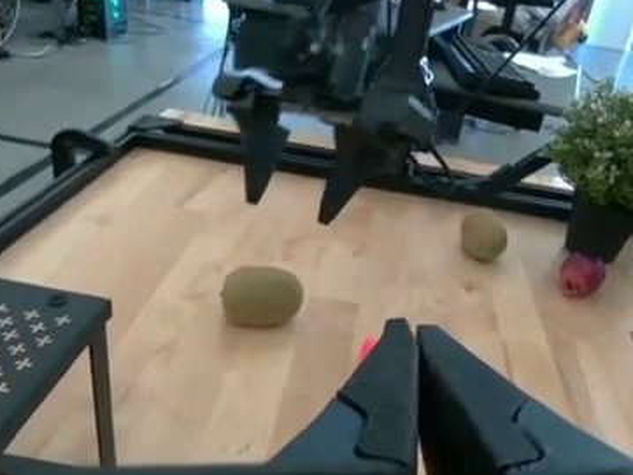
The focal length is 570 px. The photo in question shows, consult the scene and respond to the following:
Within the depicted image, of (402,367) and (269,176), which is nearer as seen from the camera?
(402,367)

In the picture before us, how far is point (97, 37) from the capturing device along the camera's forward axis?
192.65 inches

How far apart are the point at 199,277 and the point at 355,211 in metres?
0.243

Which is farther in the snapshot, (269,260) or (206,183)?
(206,183)

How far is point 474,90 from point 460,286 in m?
0.625

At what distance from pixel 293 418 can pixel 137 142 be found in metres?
0.537

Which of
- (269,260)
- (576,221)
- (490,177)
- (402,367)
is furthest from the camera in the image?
(490,177)

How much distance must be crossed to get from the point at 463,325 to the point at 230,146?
450 millimetres

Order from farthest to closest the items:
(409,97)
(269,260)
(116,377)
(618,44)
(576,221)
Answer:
(618,44), (576,221), (269,260), (116,377), (409,97)

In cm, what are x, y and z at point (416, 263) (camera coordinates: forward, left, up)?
(63.7, -11.4, -3.0)

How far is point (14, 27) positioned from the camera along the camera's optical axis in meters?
4.531

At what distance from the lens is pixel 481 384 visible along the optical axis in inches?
3.02

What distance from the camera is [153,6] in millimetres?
6023

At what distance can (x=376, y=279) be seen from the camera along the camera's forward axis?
0.599m

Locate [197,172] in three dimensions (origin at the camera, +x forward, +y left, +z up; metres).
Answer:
(0.775, 0.158, 0.087)

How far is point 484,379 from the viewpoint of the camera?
0.259ft

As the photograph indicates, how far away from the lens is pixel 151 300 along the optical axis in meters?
0.528

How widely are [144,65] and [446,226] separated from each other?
4084 millimetres

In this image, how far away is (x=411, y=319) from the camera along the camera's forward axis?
0.542 metres

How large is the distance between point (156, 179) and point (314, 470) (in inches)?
29.18

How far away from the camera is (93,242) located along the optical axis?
59.9 cm

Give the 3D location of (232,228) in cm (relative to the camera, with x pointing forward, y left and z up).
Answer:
(65.8, 9.5, 1.0)

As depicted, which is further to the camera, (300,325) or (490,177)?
(490,177)
